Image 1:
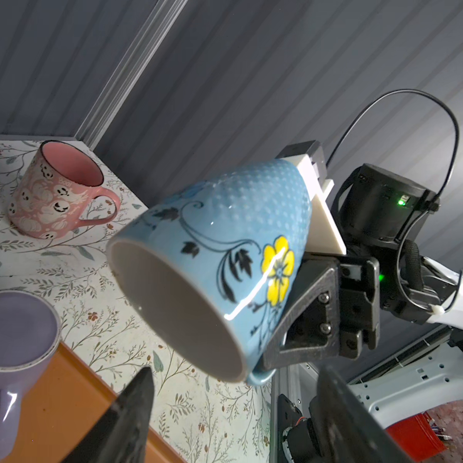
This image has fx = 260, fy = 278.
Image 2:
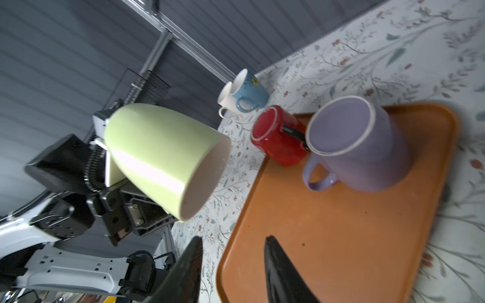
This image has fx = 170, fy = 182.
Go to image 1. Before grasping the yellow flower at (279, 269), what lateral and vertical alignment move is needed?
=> right: 1.9 cm, up: 2.6 cm
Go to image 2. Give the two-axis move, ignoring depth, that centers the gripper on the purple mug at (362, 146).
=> right: 12.5 cm, up: 1.5 cm
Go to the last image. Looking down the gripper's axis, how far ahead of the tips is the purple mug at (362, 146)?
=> roughly 8.2 cm
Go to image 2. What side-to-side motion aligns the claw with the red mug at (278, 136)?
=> right: 7.9 cm
